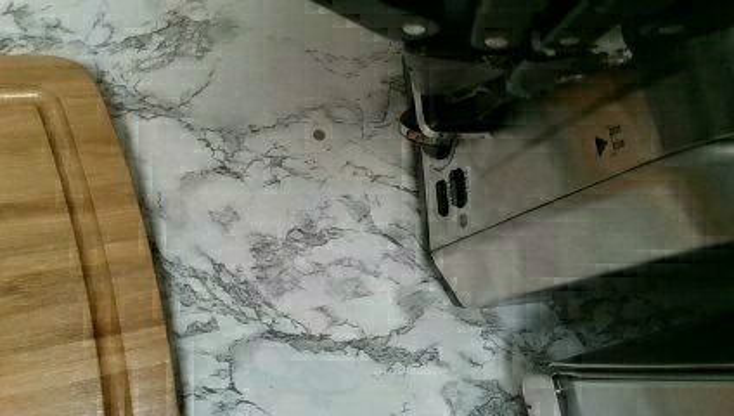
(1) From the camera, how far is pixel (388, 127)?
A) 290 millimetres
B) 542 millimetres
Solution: A
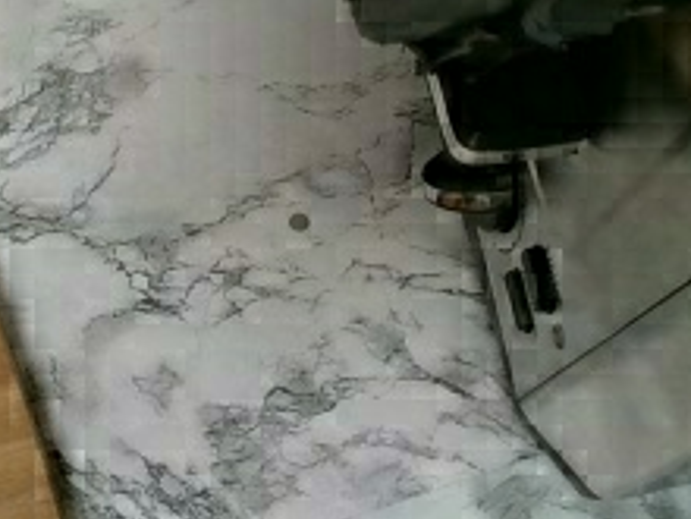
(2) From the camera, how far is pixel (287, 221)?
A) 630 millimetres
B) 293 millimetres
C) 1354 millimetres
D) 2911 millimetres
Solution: B
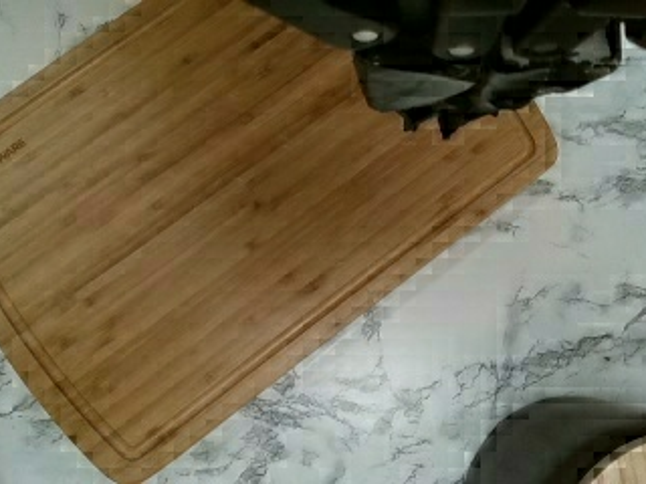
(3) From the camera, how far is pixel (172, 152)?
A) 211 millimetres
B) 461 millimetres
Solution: B
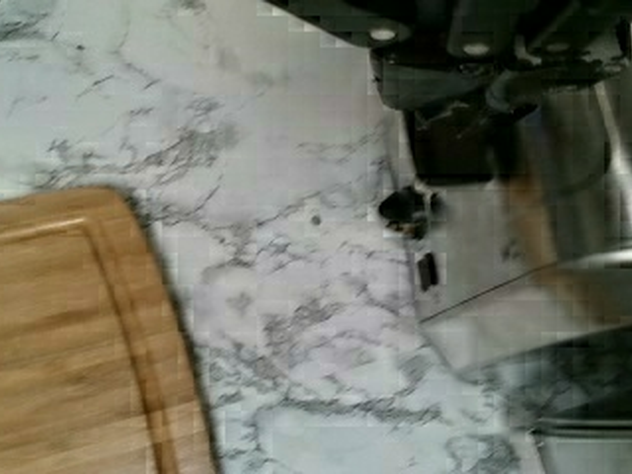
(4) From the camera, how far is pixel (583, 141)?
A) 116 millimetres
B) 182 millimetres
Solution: B
